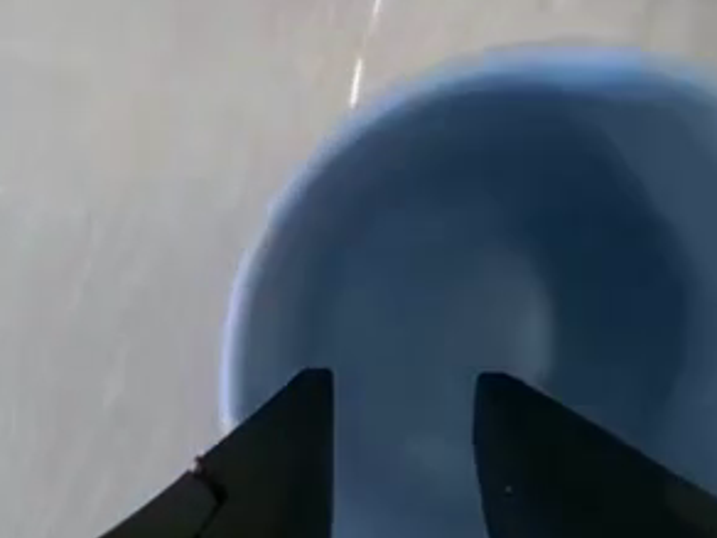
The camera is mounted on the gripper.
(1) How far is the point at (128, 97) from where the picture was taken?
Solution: Estimated at 21.7 cm.
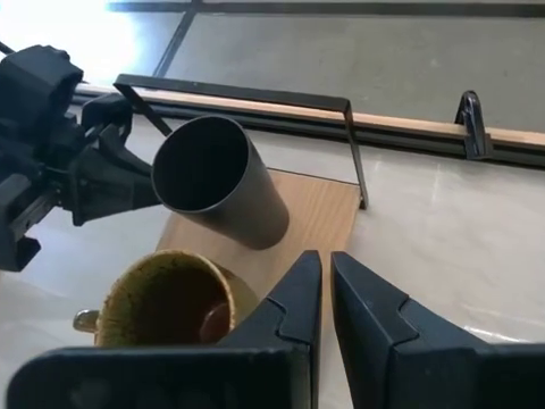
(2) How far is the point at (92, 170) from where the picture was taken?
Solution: Estimated at 27.8 cm.
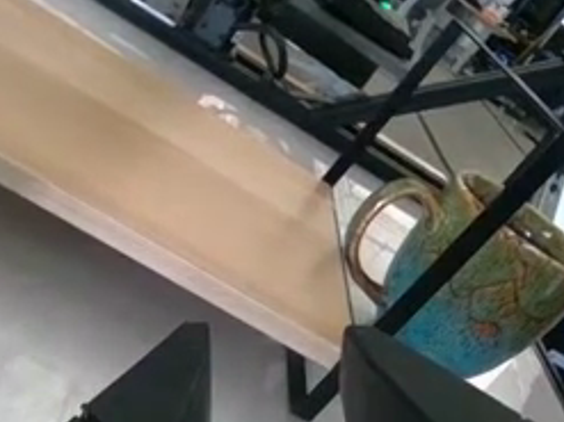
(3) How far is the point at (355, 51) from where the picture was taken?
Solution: Estimated at 92.7 cm.
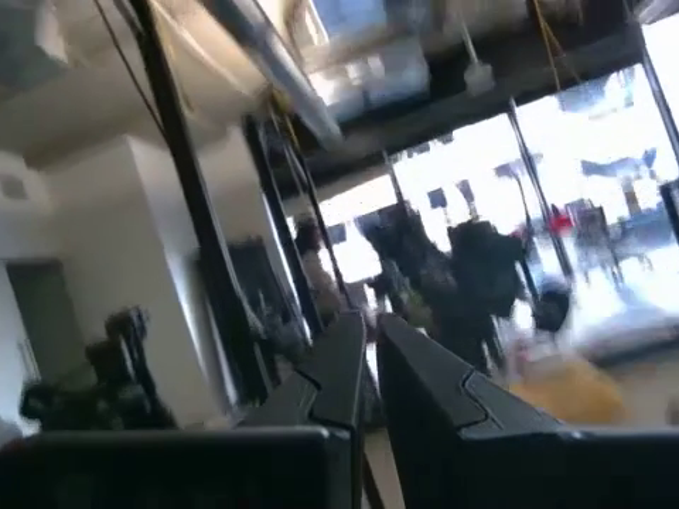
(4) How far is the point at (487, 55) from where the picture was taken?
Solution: Estimated at 453.7 cm.
